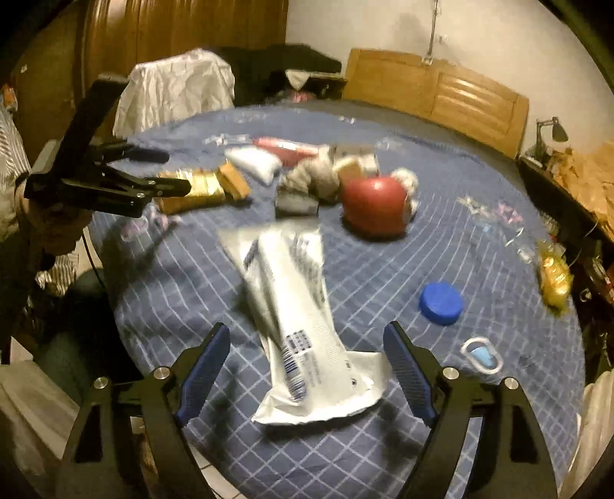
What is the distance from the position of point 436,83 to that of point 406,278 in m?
1.857

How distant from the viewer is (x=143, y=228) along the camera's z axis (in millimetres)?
234

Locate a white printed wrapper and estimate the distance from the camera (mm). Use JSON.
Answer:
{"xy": [303, 326], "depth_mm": 120}

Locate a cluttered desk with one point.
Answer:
[568, 200]

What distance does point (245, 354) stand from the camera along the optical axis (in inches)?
5.69

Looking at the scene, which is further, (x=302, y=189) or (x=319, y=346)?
(x=302, y=189)

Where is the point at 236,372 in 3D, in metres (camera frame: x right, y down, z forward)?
(-0.046, 0.071, 0.136)

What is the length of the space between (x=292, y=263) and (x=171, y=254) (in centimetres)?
13.3

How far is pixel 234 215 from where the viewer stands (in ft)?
0.897

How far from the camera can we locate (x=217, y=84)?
1126 millimetres

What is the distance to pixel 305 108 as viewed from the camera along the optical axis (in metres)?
1.161

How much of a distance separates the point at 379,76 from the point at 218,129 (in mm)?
1602

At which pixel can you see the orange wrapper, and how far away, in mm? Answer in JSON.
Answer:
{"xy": [200, 190], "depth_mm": 263}

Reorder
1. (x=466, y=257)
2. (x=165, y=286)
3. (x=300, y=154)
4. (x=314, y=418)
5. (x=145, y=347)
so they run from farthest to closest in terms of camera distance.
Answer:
(x=300, y=154), (x=466, y=257), (x=165, y=286), (x=145, y=347), (x=314, y=418)

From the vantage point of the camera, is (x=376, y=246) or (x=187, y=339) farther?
(x=376, y=246)

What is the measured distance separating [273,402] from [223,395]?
4.1cm

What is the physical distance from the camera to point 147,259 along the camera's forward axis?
0.647 ft

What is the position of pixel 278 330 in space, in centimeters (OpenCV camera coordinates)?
(-1.6, 3.8, 12.7)

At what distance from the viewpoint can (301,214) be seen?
26.7 centimetres

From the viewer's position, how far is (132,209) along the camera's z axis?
0.152 m

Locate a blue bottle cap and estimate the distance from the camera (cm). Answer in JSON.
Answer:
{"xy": [440, 303], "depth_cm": 17.5}
